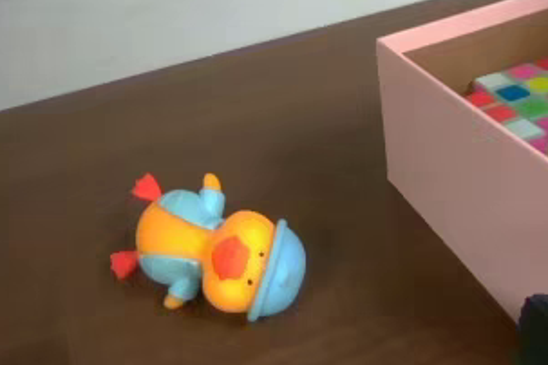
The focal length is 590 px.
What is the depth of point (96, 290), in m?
0.36
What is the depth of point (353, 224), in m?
0.36
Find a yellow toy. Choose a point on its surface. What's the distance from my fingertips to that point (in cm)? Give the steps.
Where the fingertips would meet: at (237, 330), depth ≈ 9.5 cm
Yellow toy: at (234, 255), depth ≈ 29.1 cm
Forward = object depth - fingertip depth = 29.1 - 9.5 = 19.6 cm
Right of the fingertips ≈ -0.3 cm
Down from the fingertips ≈ 3.2 cm
Total distance = sqrt(forward^2 + right^2 + down^2) = sqrt(19.6^2 + (-0.3)^2 + 3.2^2) = 19.9 cm
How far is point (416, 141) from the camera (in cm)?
33.6
